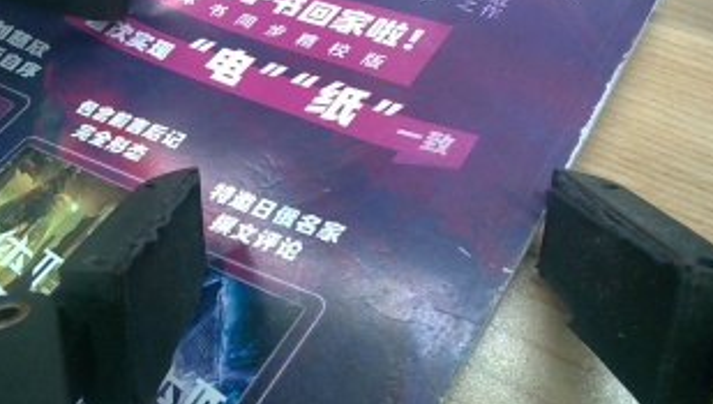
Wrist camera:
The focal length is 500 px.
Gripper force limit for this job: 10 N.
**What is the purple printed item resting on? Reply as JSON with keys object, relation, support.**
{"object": "purple printed item", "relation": "on", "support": "wooden surface"}

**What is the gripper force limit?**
10 N

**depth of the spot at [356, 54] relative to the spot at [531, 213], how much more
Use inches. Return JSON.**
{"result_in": 0.9}

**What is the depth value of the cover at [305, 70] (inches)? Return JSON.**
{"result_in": 4.9}

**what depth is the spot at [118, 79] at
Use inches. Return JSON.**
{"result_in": 5.0}

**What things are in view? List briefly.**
printed book or magazine, wooden surface, black gripper fingers

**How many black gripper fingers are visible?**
Two black gripper fingers are visible.

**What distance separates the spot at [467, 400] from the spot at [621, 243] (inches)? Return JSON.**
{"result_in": 1.6}

